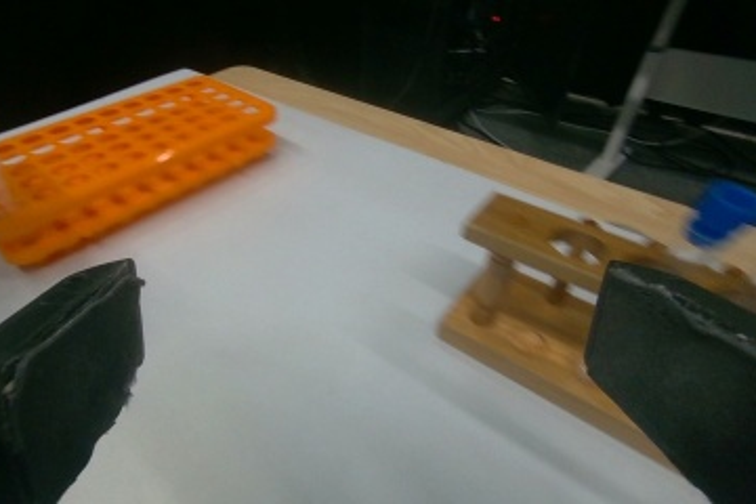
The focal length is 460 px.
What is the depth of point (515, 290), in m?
0.274
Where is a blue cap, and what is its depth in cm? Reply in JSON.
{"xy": [729, 206], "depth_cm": 15.2}
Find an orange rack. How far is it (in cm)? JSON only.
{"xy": [95, 169], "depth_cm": 33.4}
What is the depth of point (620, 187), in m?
0.415
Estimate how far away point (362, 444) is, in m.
0.222
